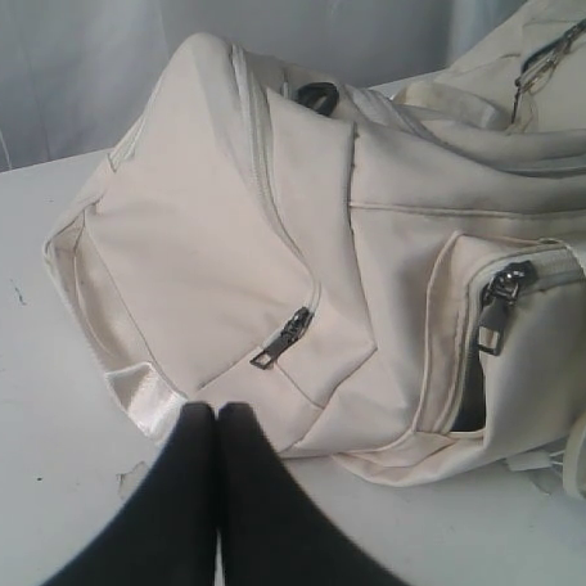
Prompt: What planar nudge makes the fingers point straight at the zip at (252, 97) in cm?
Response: right 1.9 cm; up 4.9 cm

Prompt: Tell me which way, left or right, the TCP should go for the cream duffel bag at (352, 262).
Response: right

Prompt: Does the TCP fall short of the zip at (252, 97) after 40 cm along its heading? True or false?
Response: false

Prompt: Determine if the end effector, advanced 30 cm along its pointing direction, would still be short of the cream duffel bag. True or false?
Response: false

